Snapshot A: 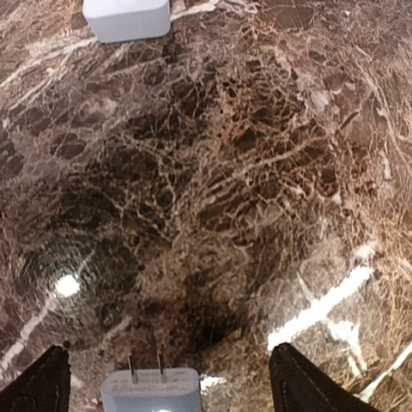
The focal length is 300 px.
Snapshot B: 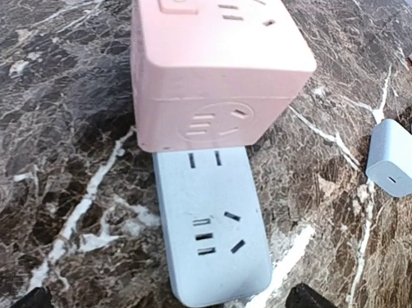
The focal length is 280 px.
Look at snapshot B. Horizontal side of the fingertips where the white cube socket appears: right
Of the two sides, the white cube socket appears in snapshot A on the left.
